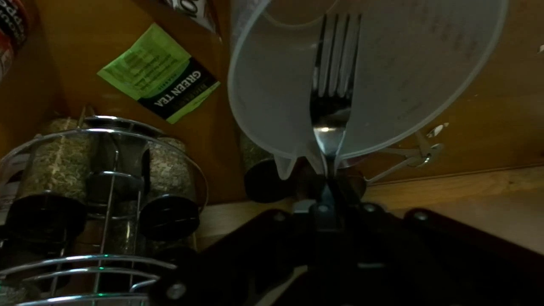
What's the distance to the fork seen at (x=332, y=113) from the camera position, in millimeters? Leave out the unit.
162
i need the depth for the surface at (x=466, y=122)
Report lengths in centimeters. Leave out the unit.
41.2
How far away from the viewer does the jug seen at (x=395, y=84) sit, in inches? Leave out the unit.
7.7
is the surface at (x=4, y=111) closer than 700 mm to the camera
Yes
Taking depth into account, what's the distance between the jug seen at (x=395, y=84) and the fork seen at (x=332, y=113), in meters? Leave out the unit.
0.062
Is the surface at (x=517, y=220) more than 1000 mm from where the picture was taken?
No
